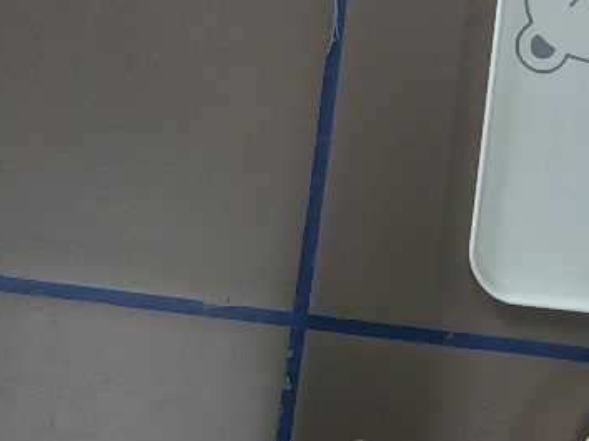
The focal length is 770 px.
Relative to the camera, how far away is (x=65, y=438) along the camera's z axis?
502mm

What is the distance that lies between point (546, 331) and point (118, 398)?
287 mm

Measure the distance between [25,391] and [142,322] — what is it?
0.289 feet

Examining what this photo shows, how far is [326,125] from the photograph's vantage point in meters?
0.508

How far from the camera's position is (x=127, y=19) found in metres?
0.504

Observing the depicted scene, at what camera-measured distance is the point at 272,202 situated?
50.7 centimetres

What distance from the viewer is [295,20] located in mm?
508

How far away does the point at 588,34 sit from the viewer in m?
0.514

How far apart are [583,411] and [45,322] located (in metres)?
0.361

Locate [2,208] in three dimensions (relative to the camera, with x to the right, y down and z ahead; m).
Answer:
(-0.190, -0.008, 0.500)

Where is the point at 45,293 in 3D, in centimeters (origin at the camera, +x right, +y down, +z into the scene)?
(-16.2, 4.8, 50.1)

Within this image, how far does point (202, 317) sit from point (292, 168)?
0.114 m

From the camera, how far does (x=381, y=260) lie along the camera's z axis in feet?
1.673

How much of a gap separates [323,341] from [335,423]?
0.055m

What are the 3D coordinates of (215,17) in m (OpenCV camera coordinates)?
(-0.052, -0.133, 0.506)

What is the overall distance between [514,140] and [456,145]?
3.9 cm

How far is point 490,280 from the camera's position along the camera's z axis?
511 mm

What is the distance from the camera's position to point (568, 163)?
514 mm
